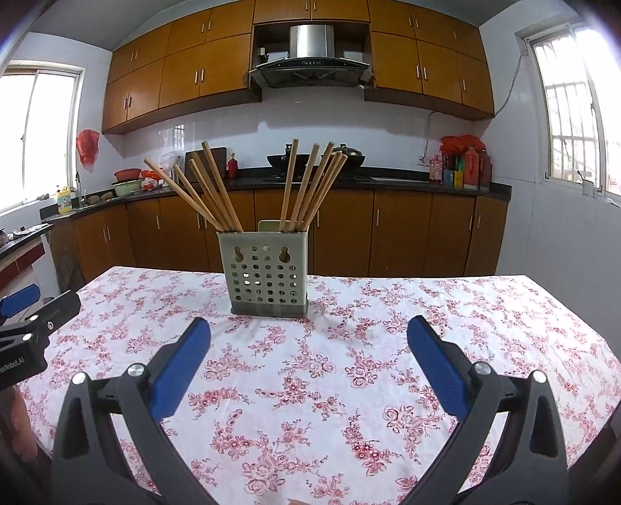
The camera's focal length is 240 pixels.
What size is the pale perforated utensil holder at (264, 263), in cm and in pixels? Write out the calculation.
True size ~ 15.3 cm
Edge pixels: (262, 220), (263, 315)
Size in the image = sqrt((263 - 262)**2 + (315 - 220)**2) = 95 px
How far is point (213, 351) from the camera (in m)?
0.285
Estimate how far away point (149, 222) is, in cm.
150.3
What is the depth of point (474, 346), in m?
0.272
